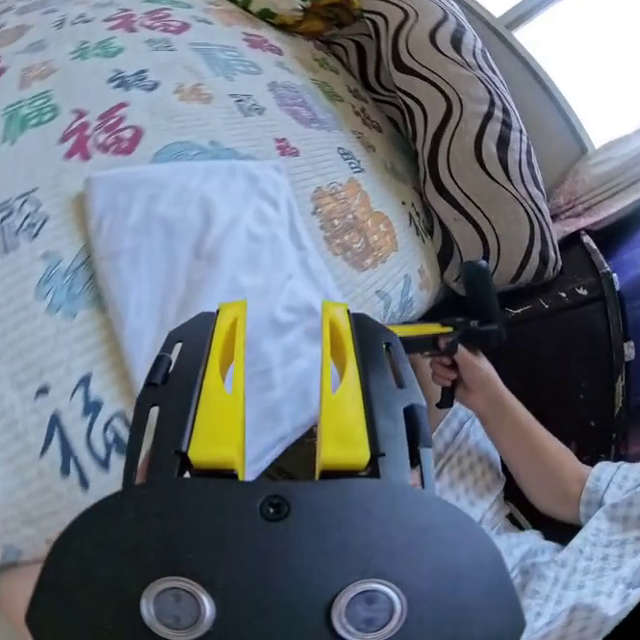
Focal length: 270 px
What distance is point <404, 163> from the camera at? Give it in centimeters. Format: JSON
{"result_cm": 70.3}
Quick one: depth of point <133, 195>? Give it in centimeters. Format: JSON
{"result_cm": 25.0}
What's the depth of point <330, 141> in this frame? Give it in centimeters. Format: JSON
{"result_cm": 50.7}
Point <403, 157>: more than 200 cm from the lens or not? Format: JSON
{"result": false}
